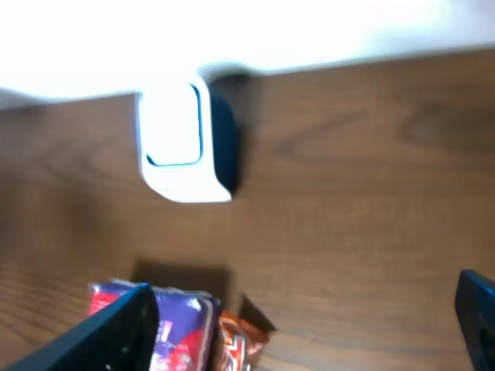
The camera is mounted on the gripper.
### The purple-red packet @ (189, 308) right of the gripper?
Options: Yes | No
No

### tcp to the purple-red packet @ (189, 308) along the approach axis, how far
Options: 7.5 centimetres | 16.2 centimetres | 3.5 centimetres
16.2 centimetres

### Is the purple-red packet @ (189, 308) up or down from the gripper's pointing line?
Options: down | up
down

